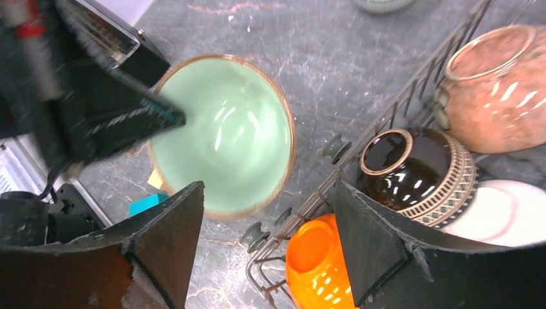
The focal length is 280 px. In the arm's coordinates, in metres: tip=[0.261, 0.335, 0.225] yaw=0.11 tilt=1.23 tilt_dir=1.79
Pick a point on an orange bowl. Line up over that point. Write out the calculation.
Orange bowl: pixel (317, 278)
Spot straight below the gripper: (318, 222)
Gap right in the image ≈ 0.009 m
Gap up in the image ≈ -0.055 m
Image right, in the arm's axes = (cos(yaw), sin(yaw)) = (cos(0.11), sin(0.11)) = (0.994, 0.110)
Image up, in the arm's axes = (-sin(yaw), cos(yaw)) = (-0.110, 0.994)
Move = gap right × image right + gap up × image up = 0.009 × (0.994, 0.110) + (-0.055) × (-0.110, 0.994) = (0.015, -0.054) m
Target = tip + move = (0.261, 0.335) + (0.015, -0.054) = (0.276, 0.281) m
Length of the move = √(0.015² + (-0.054)²) = 0.056 m
Lined up already (within 0.02 m)? 0.056 ≥ 0.02, so no
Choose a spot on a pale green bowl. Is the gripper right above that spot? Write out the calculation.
Pale green bowl: pixel (230, 150)
Spot straight below the gripper: (318, 222)
Gap right in the image ≈ -0.053 m
Gap up in the image ≈ 0.047 m
Image right, in the arm's axes = (cos(yaw), sin(yaw)) = (cos(0.11), sin(0.11)) = (0.994, 0.110)
Image up, in the arm's axes = (-sin(yaw), cos(yaw)) = (-0.110, 0.994)
Move = gap right × image right + gap up × image up = -0.053 × (0.994, 0.110) + 0.047 × (-0.110, 0.994) = (-0.058, 0.041) m
Target = tip + move = (0.261, 0.335) + (-0.058, 0.041) = (0.203, 0.376) m
Length of the move = √((-0.058)² + 0.041²) = 0.071 m
Lined up (within 0.02 m)? 0.071 ≥ 0.02, so no
